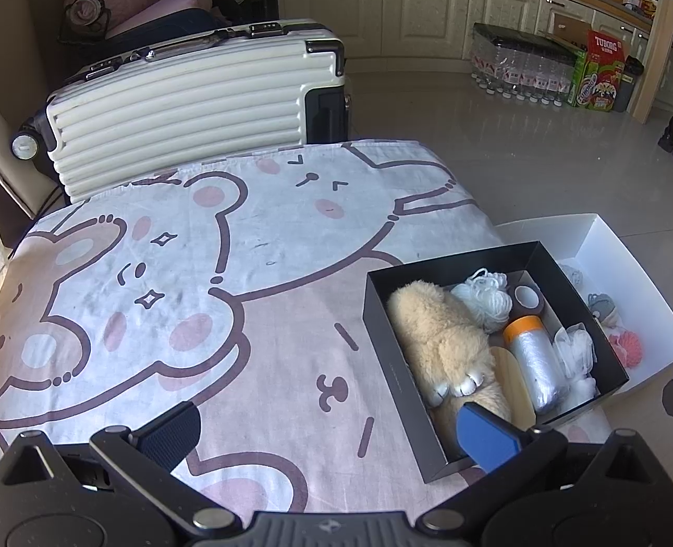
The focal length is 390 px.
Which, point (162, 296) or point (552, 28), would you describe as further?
point (552, 28)

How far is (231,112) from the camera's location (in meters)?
0.542

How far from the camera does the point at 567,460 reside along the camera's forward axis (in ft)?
0.255

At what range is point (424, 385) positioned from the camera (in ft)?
0.907

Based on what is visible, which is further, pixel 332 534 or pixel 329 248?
pixel 329 248

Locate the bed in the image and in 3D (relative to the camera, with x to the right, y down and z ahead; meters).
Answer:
[225, 267], at (-0.128, -0.008, 0.440)

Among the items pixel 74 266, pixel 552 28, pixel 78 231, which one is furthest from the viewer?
pixel 552 28

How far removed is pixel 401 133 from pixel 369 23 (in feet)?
1.860

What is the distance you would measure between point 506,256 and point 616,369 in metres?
0.164

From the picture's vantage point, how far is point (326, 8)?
1137mm

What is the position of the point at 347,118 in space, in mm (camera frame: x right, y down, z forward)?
(19, -264, 623)

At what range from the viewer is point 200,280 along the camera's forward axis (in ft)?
1.406

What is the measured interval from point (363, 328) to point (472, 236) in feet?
0.667

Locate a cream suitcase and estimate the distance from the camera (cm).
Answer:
(194, 106), 51.5 cm

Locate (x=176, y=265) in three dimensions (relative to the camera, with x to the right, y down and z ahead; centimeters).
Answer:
(-19.3, -1.3, 44.6)

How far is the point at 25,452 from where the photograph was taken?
0.209ft

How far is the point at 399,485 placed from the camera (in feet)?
0.918

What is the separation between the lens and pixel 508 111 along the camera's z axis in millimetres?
1186

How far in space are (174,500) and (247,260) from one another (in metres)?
0.400
